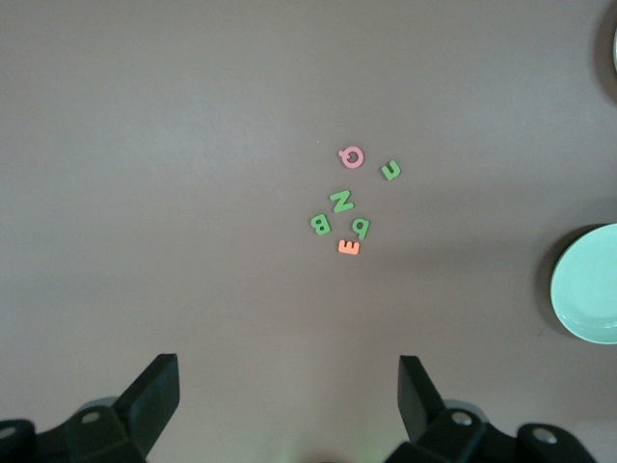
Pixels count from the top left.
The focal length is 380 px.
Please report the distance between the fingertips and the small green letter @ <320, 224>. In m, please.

0.448 metres

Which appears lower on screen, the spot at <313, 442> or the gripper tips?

the spot at <313, 442>

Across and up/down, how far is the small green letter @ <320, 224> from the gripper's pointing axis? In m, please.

0.024 metres to the right / 0.042 metres up

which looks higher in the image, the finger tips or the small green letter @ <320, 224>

the small green letter @ <320, 224>

